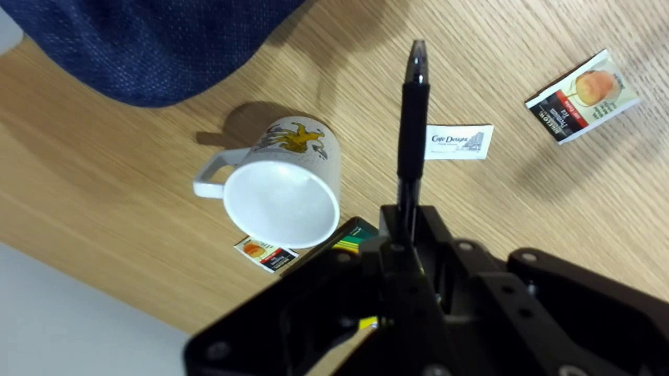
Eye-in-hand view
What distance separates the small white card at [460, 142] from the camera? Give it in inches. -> The depth of the small white card at [460, 142] is 13.4 in.
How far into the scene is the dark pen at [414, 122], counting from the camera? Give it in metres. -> From where the picture was taken, the dark pen at [414, 122] is about 0.153 m away.
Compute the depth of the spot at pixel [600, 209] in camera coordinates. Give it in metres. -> The estimated depth of the spot at pixel [600, 209] from the camera is 0.370 m.
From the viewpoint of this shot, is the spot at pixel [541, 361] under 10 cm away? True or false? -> True.
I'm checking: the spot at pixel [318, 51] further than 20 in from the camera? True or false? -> False.
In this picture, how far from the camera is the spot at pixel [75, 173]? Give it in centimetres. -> Along the camera's viewing axis, the spot at pixel [75, 173] is 44.3 cm out.
